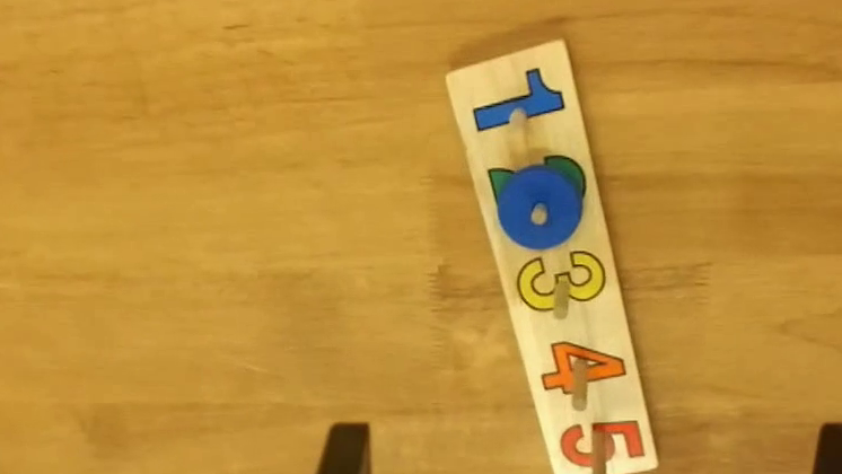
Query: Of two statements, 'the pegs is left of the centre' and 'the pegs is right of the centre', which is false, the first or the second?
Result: the first
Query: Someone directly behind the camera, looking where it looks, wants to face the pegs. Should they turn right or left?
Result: right
